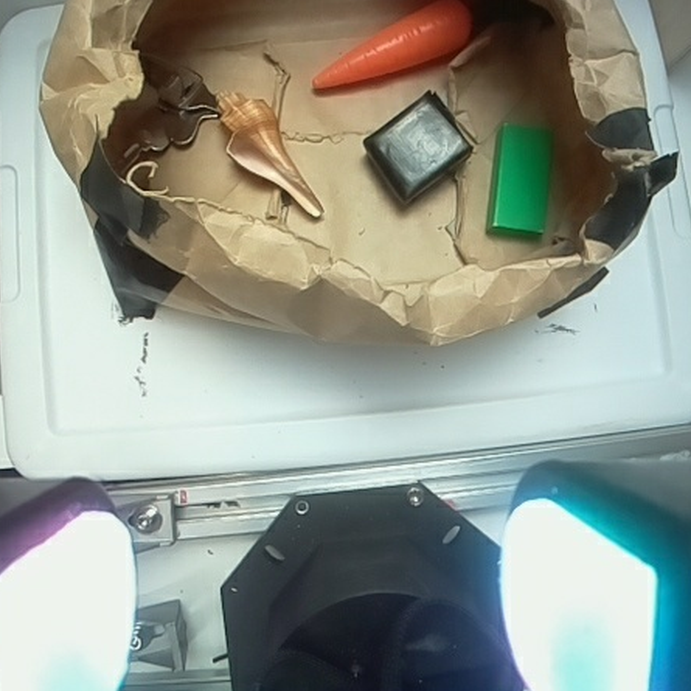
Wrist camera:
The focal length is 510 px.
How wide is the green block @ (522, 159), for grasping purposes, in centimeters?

About 3.1 centimeters

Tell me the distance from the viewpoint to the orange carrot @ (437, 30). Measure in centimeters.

About 28.3 centimeters

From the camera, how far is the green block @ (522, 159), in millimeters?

About 283 millimeters

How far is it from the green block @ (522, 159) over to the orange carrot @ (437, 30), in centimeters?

About 8.8 centimeters

